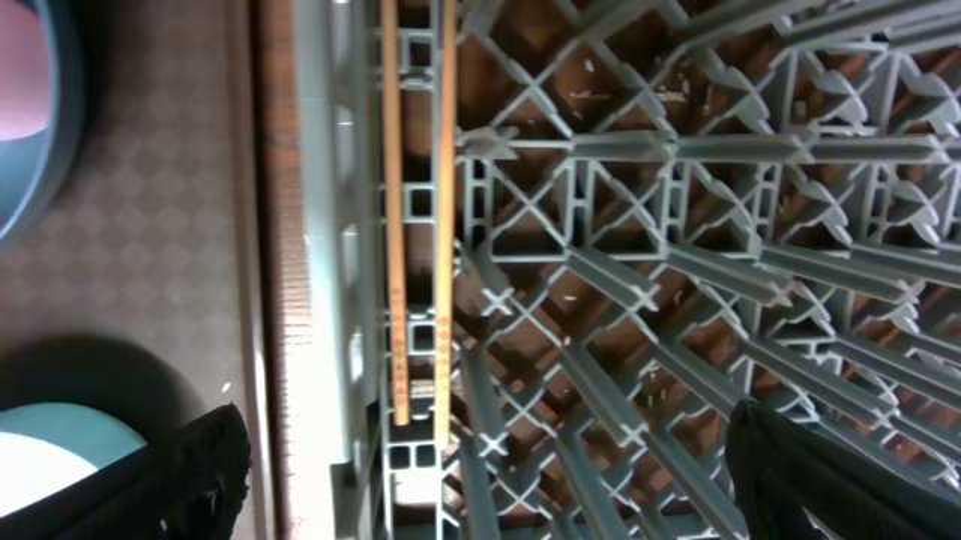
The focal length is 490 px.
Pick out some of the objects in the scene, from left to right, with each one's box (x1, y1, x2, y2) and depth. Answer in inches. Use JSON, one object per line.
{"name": "blue bowl", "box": [0, 0, 86, 242], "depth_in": 8.2}
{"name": "gray drying mat", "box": [0, 0, 260, 436], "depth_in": 9.1}
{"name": "teal bowl", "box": [0, 404, 146, 518], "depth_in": 7.9}
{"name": "gray plastic dish rack", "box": [302, 0, 961, 540], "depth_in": 9.6}
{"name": "wooden chopstick", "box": [381, 0, 410, 426], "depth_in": 8.3}
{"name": "wooden chopstick", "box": [434, 0, 458, 450], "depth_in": 8.9}

